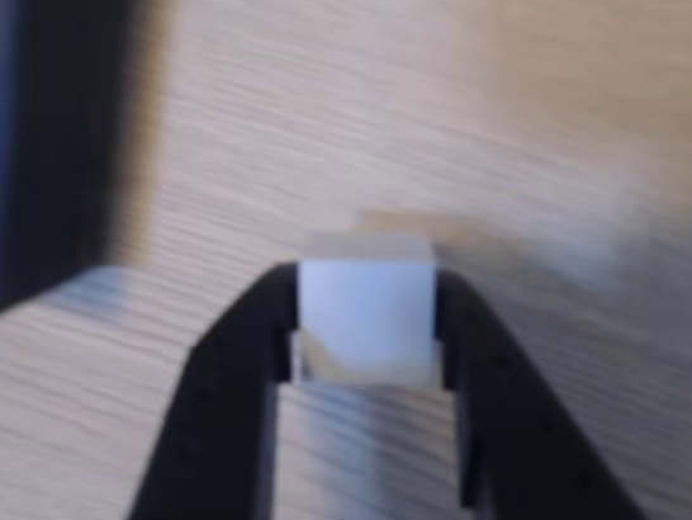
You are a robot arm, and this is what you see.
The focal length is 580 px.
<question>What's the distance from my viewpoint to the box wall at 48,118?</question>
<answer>I'd estimate 12.3 cm.</answer>
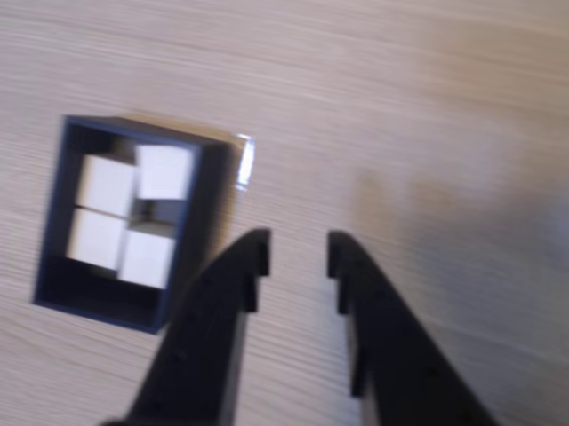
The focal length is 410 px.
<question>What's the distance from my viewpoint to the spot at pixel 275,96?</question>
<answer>I'd estimate 17.9 cm.</answer>
